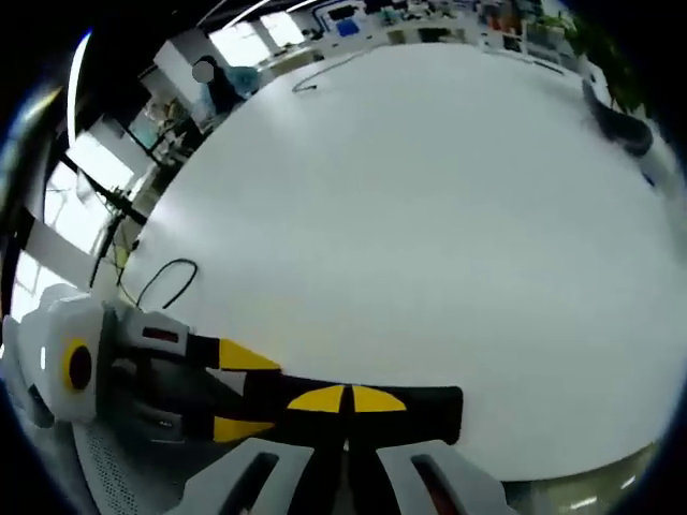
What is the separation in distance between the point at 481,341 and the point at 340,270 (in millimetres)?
115

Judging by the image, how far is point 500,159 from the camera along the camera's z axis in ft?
0.549

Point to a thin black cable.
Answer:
(195, 270)

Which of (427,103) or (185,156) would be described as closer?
(427,103)

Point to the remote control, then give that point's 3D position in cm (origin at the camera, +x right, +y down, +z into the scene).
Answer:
[429, 406], at (4.8, 7.4, 10.8)

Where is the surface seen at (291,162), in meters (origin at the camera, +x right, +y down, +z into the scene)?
(-0.074, -0.157, 0.276)

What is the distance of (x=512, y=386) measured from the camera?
101 millimetres

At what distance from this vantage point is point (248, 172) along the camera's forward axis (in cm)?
31.5

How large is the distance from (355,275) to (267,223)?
12.6 cm

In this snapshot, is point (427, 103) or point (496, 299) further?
point (427, 103)

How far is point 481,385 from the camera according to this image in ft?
0.361

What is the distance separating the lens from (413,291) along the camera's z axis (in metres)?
0.151

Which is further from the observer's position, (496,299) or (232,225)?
(232,225)

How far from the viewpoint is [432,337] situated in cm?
13.4

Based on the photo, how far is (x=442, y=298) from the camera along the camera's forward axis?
0.464 ft

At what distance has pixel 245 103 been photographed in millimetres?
692

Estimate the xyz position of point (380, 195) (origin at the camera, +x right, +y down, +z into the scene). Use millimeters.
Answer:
(32, -74, 196)

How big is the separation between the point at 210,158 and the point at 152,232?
0.247 meters

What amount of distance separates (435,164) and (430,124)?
8.5 centimetres
